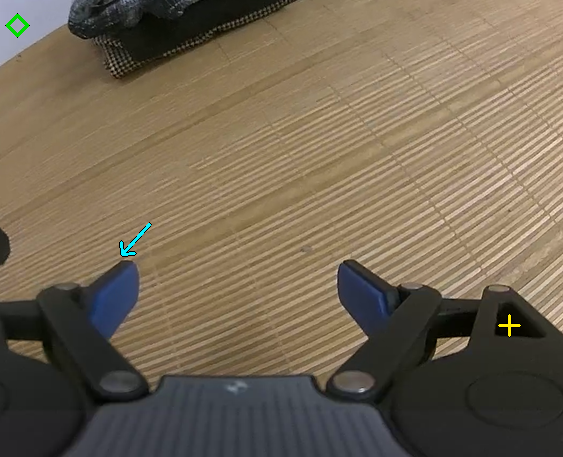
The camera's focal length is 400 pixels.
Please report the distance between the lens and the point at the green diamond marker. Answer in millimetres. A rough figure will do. roughly 539mm
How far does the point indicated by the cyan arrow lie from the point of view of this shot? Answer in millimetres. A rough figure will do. roughly 299mm
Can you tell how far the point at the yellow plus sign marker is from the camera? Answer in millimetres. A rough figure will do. roughly 85mm
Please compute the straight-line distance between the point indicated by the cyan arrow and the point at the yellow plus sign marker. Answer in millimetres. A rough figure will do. roughly 280mm
